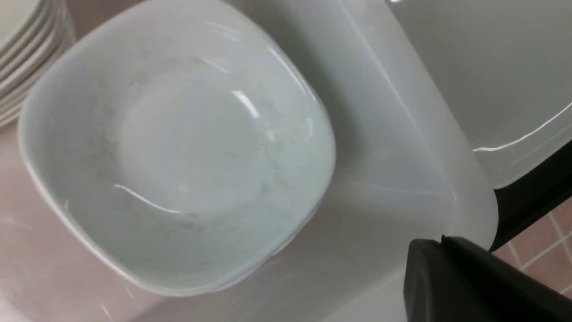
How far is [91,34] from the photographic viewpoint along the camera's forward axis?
18.4cm

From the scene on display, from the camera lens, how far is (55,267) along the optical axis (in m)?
0.274

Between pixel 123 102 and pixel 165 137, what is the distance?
26 millimetres

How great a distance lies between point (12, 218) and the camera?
271 mm

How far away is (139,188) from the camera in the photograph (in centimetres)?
20.0

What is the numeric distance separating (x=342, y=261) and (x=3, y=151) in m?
0.251

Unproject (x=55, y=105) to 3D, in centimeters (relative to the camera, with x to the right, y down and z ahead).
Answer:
(-10.2, -2.6, 17.8)

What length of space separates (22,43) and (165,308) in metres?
0.191

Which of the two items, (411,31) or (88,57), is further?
(411,31)

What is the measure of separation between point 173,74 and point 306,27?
73 millimetres

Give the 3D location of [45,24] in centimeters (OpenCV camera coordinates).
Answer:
(-13.1, -7.6, 21.9)

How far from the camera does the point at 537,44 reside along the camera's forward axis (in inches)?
13.85

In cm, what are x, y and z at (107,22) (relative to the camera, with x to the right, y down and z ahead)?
(-8.2, -6.6, 18.6)

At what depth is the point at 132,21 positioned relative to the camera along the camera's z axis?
18.8 cm

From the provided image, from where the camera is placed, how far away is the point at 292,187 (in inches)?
7.85

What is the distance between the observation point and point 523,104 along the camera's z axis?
13.72 inches

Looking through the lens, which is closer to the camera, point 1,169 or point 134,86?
point 134,86

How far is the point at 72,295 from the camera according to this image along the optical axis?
0.275 meters

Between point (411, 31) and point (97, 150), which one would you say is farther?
point (411, 31)

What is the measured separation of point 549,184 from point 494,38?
13.4cm

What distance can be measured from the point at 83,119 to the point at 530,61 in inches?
13.85
